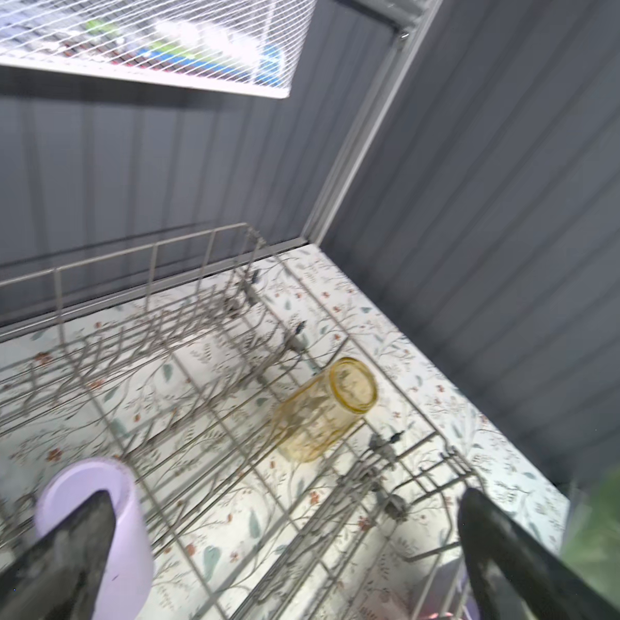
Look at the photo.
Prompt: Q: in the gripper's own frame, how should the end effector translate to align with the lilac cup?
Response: 11.9 cm left; 20.1 cm down

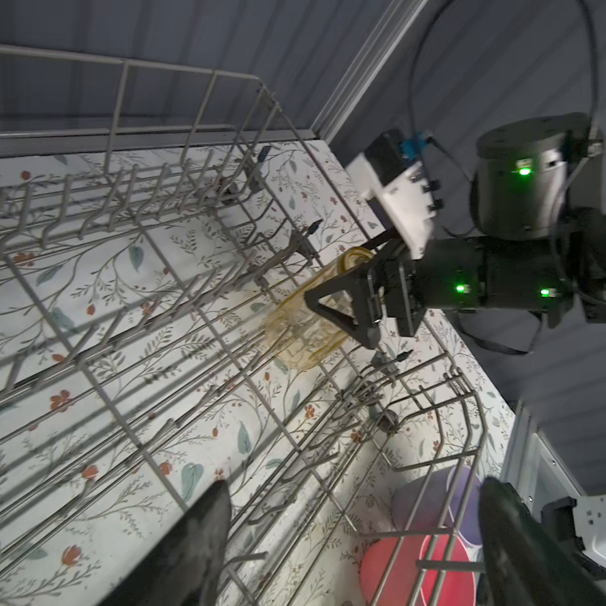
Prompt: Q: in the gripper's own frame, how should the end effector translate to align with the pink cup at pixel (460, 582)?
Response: 11.1 cm right; 31.5 cm down

